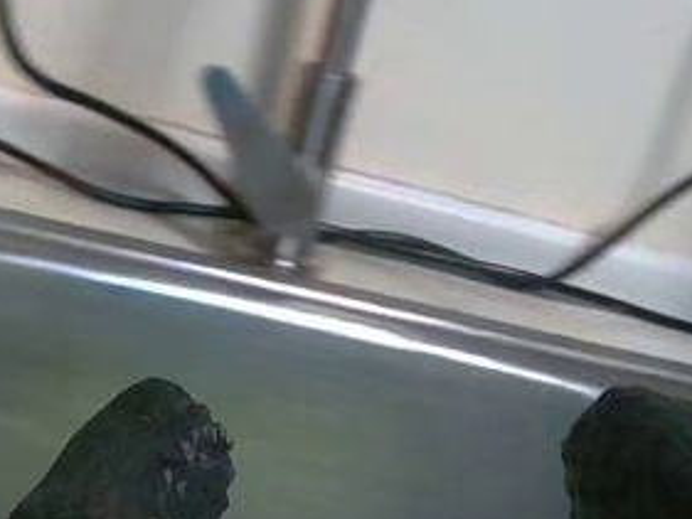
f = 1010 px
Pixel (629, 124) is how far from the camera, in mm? 522 mm, roughly.
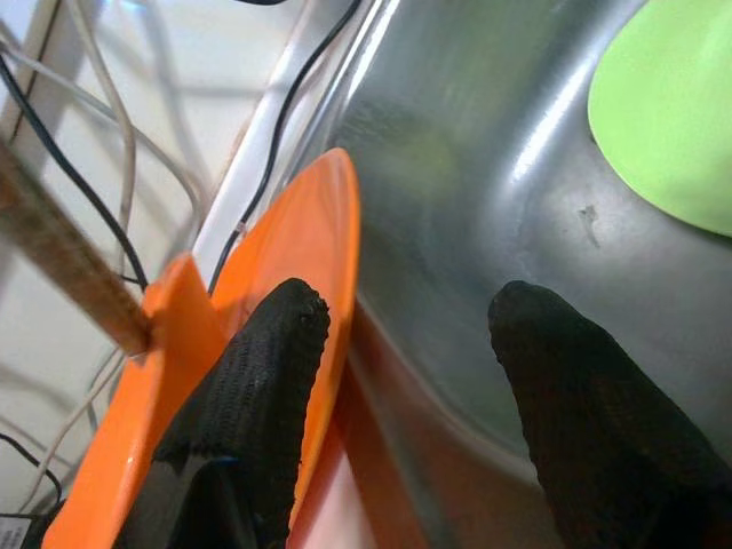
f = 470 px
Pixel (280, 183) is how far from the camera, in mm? 383 mm, roughly.
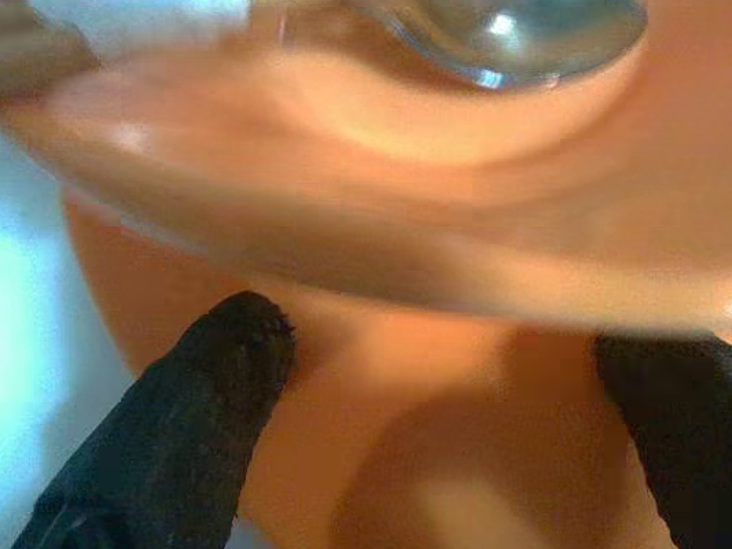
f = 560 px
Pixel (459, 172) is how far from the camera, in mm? 115 mm, roughly.
